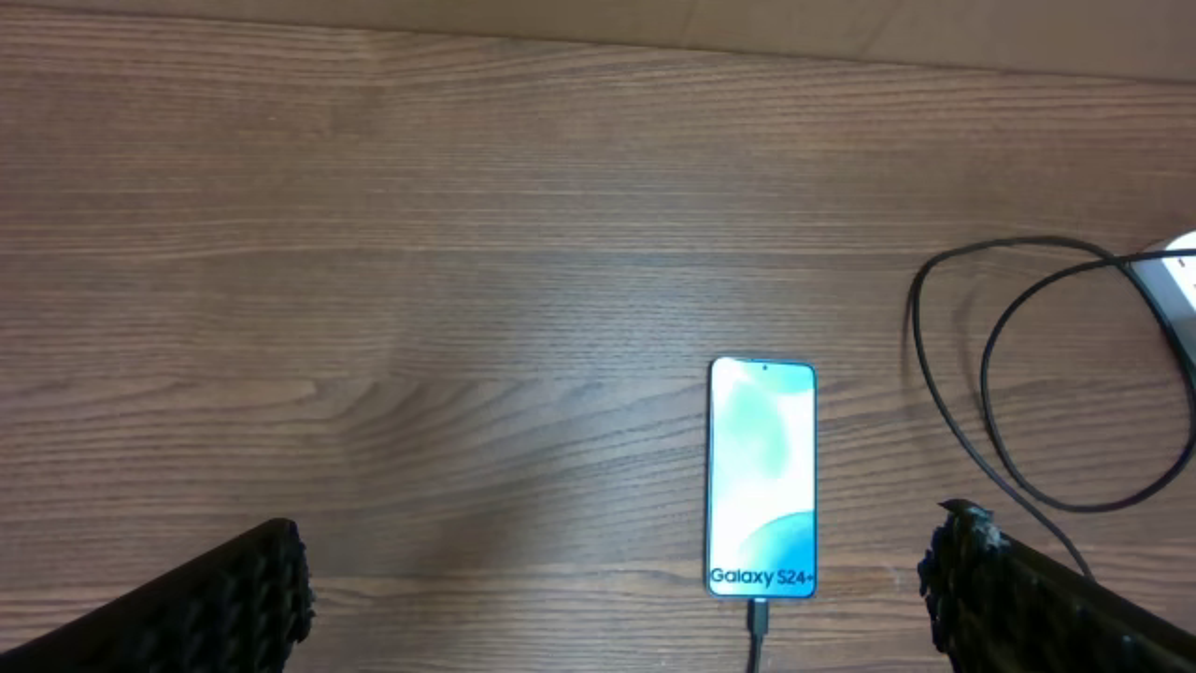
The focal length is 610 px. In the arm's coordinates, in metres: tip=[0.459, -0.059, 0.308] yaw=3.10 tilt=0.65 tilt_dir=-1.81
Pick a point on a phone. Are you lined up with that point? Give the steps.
Phone: pixel (761, 483)
Spot straight below the gripper: (527, 472)
Gap right in the image ≈ 0.156 m
Gap up in the image ≈ -0.007 m
Image right, in the arm's axes = (cos(yaw), sin(yaw)) = (cos(3.10), sin(3.10)) = (-0.999, 0.042)
Image up, in the arm's axes = (-sin(yaw), cos(yaw)) = (-0.042, -0.999)
Move = gap right × image right + gap up × image up = 0.156 × (-0.999, 0.042) + (-0.007) × (-0.042, -0.999) = (-0.156, 0.014) m
New position = tip + move = (0.459, -0.059) + (-0.156, 0.014) = (0.303, -0.045) m
Distance to move = √((-0.156)² + 0.014²) = 0.157 m
Lined up (within 0.02 m)? 0.157 ≥ 0.02, so no
